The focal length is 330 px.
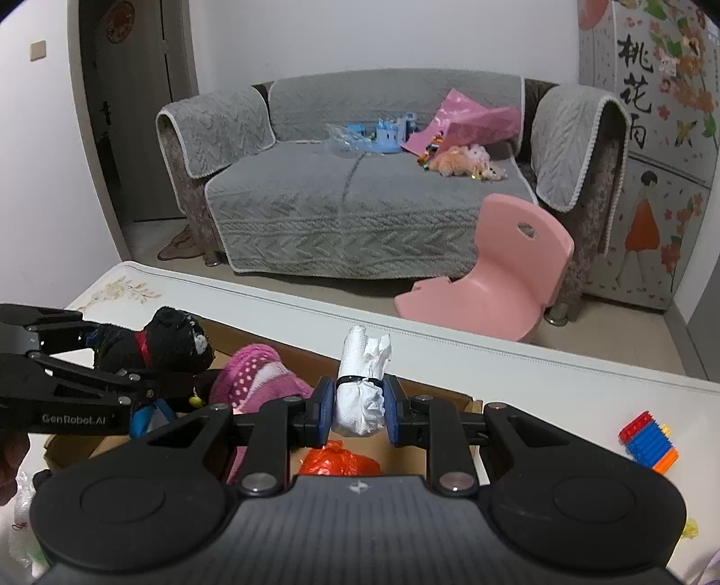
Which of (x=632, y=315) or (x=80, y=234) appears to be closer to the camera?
(x=632, y=315)

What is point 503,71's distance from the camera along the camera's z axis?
106.5 cm

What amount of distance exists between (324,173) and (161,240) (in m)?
1.34

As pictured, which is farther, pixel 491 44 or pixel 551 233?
pixel 491 44

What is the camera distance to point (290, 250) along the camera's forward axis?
3.769 feet

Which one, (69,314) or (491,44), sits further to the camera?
(491,44)

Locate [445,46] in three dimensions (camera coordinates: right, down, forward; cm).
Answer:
(37.6, -112.3, 108.1)

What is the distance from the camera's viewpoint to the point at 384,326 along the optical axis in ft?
1.20

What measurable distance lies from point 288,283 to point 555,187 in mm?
958

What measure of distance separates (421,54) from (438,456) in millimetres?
1584

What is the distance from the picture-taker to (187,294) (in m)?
0.44

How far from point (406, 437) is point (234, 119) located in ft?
4.83

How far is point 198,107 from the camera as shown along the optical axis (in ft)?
3.38

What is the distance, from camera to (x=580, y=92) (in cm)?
59.5

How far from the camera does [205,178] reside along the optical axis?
3.830ft

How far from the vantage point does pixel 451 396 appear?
0.776 feet

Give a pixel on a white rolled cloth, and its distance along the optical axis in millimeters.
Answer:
(360, 387), 137 millimeters

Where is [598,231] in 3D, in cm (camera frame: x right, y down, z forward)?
(68.1, -21.8, 75.7)
